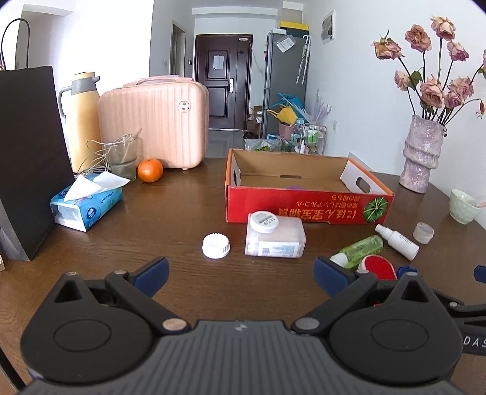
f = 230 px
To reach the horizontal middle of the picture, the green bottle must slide left.
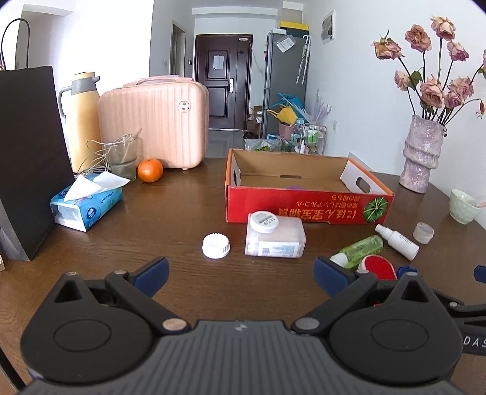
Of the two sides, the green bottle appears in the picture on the right.
